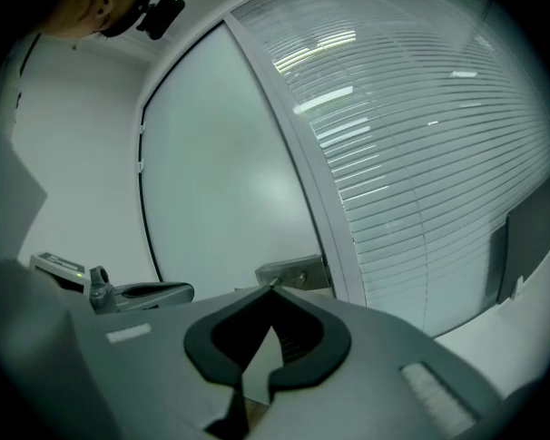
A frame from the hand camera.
Looking at this photo, what's the depth of point (305,229)?
Answer: The camera is separated from point (305,229) by 28.8 cm.
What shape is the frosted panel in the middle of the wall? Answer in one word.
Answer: Rectangular
How far is the spot at (293,273) from me, looking through this camera?
Answer: From where the picture was taken, the spot at (293,273) is about 28.8 cm away.
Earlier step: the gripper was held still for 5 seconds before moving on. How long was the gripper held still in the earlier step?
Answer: The gripper was held still for 5 seconds.
Depth to point (334,255), please.
Answer: In camera coordinates, point (334,255) has a depth of 24.3 cm.
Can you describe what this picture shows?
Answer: A wide-angle, tilted view from a gripper shows a frosted panel beside a glass pane with horizontal blinds, with part of a person's head at the top left.
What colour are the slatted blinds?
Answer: Pale greenish grey
Estimate depth: point (299,179).
Answer: From the lens, point (299,179) is about 28.2 cm away.
